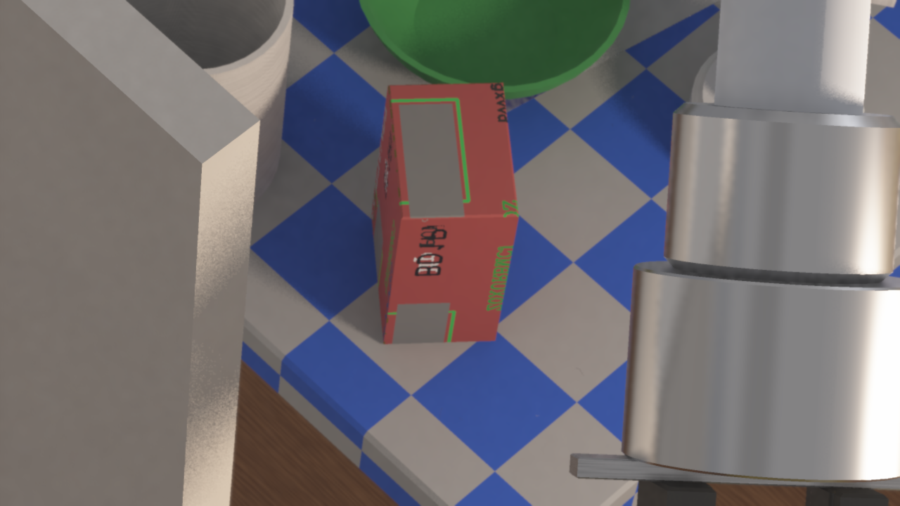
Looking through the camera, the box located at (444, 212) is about 5 ft away.
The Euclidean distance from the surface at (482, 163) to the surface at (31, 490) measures 1 ft.
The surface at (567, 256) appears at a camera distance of 5 ft.
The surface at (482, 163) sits 5 ft from the camera.
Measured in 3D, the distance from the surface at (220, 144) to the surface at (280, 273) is 2 ft.
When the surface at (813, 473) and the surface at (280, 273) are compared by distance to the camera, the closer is the surface at (813, 473).
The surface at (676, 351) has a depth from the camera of 3 ft.
